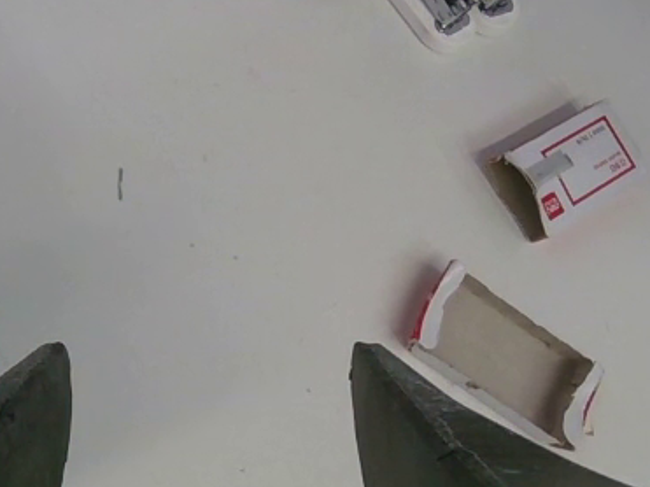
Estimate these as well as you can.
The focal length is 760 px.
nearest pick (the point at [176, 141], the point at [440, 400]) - The point at [440, 400]
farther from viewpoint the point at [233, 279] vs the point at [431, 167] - The point at [431, 167]
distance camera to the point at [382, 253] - 30.2 cm
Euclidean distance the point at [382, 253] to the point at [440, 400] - 18.8 cm
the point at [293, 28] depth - 32.3 cm
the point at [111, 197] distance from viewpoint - 26.7 cm
